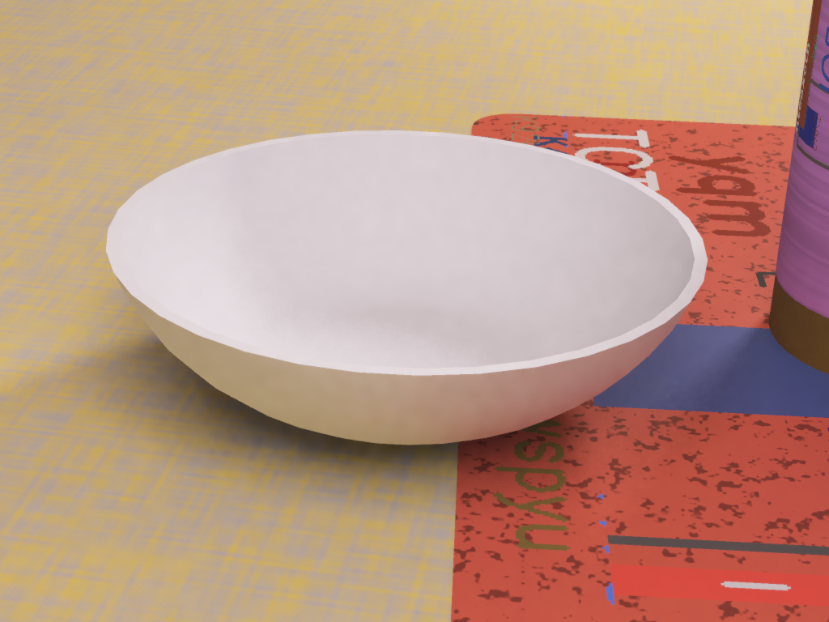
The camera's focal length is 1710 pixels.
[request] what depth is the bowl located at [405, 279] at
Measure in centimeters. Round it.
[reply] around 46cm
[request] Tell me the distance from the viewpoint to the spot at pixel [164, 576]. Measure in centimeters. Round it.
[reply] around 34cm
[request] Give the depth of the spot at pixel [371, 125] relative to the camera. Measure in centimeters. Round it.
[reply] around 58cm
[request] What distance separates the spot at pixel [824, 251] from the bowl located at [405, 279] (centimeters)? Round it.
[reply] around 11cm
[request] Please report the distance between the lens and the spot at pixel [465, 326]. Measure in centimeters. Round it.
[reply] around 44cm
